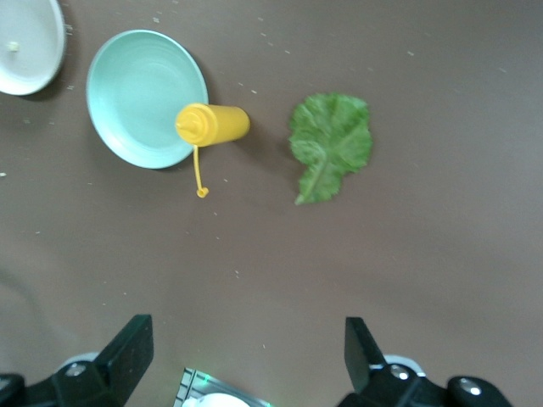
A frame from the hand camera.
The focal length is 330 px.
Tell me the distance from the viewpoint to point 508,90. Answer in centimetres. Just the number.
40.9
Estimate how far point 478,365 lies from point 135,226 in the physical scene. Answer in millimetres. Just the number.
615
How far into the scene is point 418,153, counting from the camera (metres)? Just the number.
0.452
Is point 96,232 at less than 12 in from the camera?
no
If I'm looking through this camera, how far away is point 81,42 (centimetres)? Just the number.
51.2
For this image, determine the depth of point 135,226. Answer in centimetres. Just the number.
58.4
